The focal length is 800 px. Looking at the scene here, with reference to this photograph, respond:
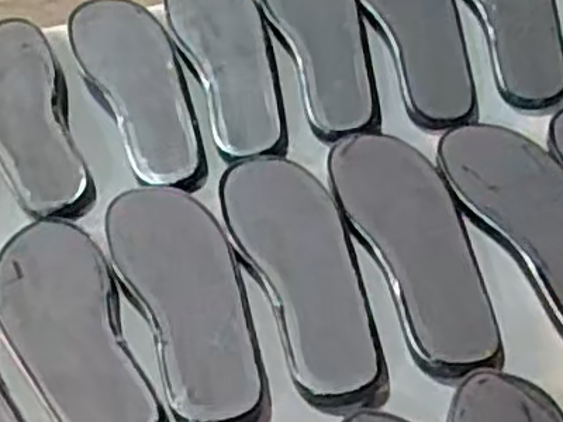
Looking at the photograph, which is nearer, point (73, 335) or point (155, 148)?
point (73, 335)

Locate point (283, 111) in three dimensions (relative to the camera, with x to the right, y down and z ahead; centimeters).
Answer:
(0.2, -10.2, 81.8)

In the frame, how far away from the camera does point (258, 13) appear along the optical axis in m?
0.840

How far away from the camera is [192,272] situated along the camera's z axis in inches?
26.85

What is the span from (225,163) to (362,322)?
0.749 feet

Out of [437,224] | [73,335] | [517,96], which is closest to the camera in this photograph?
[73,335]

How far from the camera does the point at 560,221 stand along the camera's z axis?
704 mm

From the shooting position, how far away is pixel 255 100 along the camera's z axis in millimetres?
803

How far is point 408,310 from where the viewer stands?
2.210 ft

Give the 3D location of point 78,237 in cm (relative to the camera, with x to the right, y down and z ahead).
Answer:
(-18.3, 2.3, 71.6)

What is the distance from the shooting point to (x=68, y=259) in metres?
0.696

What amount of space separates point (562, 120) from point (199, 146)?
0.359m

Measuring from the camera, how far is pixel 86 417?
59.0 cm

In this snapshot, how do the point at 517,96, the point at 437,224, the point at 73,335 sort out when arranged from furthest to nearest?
the point at 517,96 > the point at 437,224 > the point at 73,335

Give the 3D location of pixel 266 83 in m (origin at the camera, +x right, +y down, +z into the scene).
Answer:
(-0.015, -0.129, 0.809)

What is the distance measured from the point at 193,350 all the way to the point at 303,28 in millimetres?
380

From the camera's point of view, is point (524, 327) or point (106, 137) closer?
point (524, 327)

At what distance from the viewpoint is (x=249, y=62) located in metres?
0.818

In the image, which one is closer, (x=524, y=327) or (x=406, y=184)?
(x=524, y=327)

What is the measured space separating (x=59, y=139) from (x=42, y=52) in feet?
0.365

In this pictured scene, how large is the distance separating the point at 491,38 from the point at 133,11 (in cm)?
37.7

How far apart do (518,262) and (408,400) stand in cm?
15.7

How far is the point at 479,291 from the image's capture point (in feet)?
2.229
